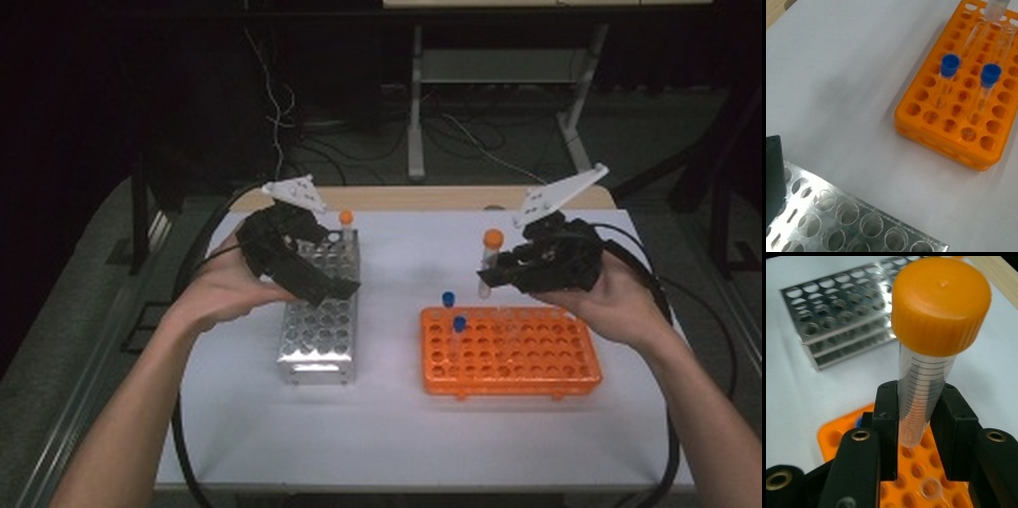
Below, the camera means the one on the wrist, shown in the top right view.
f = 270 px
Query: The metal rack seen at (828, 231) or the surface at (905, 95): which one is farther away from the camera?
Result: the surface at (905, 95)
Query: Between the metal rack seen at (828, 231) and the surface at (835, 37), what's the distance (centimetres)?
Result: about 30.5 cm
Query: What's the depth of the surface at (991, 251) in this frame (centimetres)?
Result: about 28.4 cm
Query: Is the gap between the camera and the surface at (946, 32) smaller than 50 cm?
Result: yep
